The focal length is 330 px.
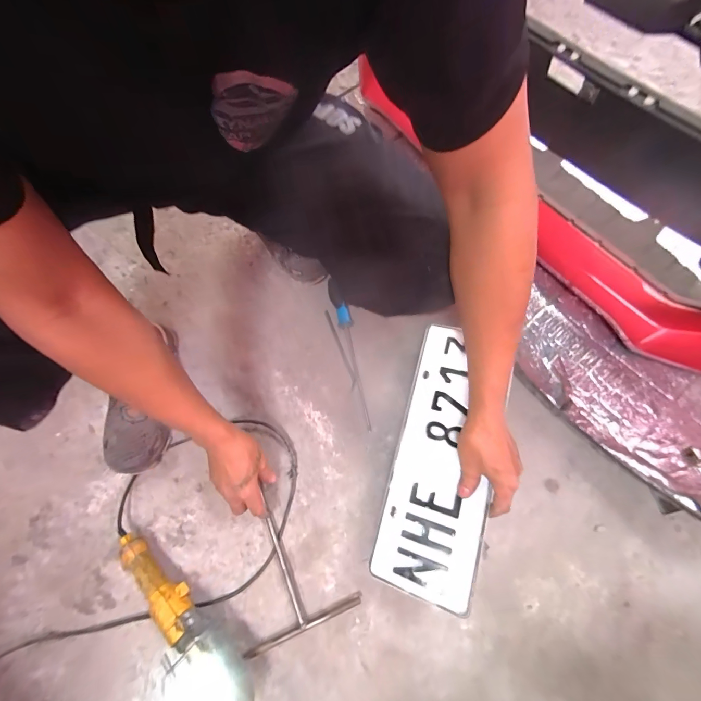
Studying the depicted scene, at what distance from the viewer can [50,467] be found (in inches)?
22.48

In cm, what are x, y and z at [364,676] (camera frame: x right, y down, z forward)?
(2.0, 46.4, 46.5)

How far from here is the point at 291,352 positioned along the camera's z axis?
63.9 centimetres

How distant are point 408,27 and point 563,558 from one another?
69.7 centimetres

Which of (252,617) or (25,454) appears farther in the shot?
(25,454)

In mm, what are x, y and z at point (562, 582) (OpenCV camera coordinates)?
(319, 348, 490)

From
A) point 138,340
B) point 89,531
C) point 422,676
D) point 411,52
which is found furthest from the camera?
point 89,531

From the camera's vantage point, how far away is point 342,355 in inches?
24.07

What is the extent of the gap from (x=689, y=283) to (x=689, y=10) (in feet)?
1.606

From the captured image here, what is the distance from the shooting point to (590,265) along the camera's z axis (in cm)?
57.2

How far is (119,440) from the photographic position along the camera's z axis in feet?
1.787

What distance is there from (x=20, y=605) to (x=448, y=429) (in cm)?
71.0

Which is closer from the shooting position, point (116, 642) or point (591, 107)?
point (591, 107)

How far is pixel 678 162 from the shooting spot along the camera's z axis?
36.2cm

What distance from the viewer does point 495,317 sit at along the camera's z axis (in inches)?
13.00

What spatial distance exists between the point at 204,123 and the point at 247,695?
776 millimetres

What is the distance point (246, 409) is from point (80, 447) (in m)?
0.298

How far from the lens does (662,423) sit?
54.7cm

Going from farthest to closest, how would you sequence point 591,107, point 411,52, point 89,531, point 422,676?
point 89,531
point 422,676
point 591,107
point 411,52

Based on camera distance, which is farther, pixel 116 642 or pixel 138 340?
pixel 116 642

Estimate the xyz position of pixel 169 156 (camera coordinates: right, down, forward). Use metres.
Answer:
(-0.246, -0.263, 0.443)

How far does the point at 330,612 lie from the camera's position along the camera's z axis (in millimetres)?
489

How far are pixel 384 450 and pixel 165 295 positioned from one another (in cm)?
52.4
